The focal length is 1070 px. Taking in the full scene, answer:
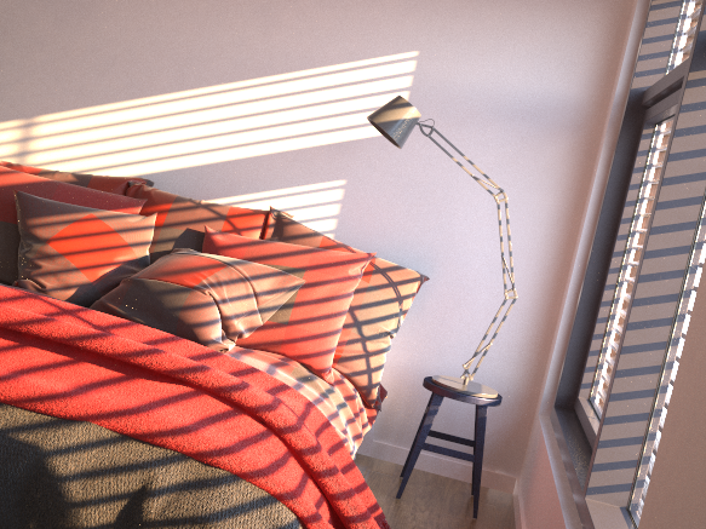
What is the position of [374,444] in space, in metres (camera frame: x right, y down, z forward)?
(0.10, 0.83, 4.99)

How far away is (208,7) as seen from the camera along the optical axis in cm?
499

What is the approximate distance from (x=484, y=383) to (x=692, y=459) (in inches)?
124

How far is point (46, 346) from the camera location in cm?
314

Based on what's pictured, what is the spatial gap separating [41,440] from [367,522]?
91 cm

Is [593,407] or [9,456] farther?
[593,407]

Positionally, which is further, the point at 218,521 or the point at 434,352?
the point at 434,352

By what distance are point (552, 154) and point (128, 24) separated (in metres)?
2.07

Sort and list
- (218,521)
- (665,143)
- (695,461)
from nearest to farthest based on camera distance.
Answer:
(695,461)
(218,521)
(665,143)

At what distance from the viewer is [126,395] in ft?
9.63

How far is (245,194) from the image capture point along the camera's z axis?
5.01m

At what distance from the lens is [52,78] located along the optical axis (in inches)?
201

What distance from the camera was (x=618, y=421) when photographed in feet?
10.4

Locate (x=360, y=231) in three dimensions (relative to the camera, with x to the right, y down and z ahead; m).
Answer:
(0.03, -0.15, 4.96)

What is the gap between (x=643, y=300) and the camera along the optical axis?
10.3ft

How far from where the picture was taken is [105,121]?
16.7ft

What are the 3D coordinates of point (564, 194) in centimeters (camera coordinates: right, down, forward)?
(94, -31, 484)

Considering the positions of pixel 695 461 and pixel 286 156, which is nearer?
pixel 695 461

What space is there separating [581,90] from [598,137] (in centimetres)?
22

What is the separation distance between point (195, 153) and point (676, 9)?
2.22 meters

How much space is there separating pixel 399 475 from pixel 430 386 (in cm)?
56

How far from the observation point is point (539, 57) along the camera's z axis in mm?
4819

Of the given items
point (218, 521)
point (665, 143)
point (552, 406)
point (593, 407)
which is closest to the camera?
point (218, 521)
